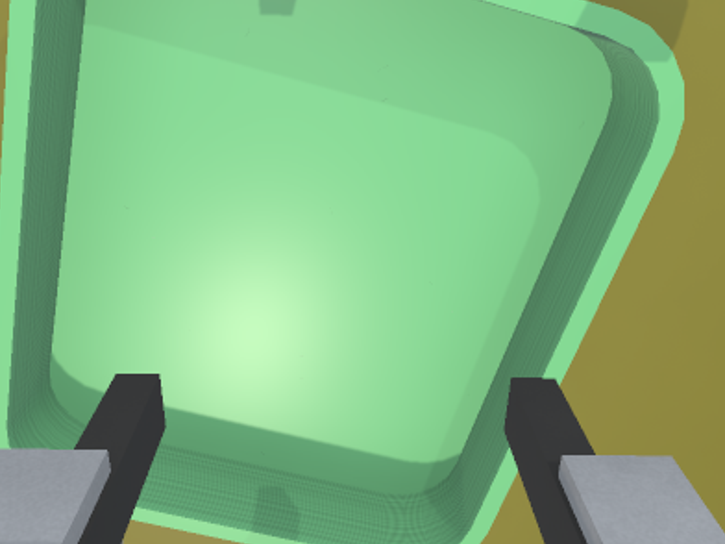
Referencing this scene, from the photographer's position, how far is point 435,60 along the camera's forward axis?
23.4cm

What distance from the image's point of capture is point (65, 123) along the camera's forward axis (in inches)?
9.19

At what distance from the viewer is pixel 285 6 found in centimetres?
22.5

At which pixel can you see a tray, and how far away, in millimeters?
[304, 210], 259 millimeters

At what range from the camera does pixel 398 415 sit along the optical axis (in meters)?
0.303

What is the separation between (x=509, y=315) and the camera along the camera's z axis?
0.281m

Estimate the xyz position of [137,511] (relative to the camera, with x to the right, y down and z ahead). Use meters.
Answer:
(-0.096, 0.102, 0.274)

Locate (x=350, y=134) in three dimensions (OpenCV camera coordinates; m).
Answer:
(-0.005, -0.053, 0.246)

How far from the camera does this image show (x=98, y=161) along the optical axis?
249 millimetres

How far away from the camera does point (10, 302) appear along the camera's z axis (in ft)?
0.755

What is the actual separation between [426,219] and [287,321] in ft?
0.247

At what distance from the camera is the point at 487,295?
0.277m
